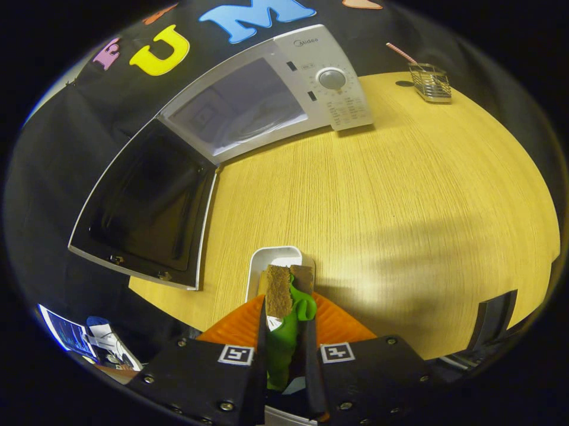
Query: please estimate depth for the small white dish seen at column 281, row 254
Roughly is fine.
Result: 24cm
Query: What's the camera's distance to the wooden table seen at column 406, row 195? Roughly is fine.
Result: 22cm
Query: Is the surface at column 187, row 89 more distant from the camera than 20cm?
Result: yes
Query: How far do you reckon the small white dish seen at column 281, row 254 is from the wooden table seen at column 406, row 195? Roughly is fine.
Result: 19cm
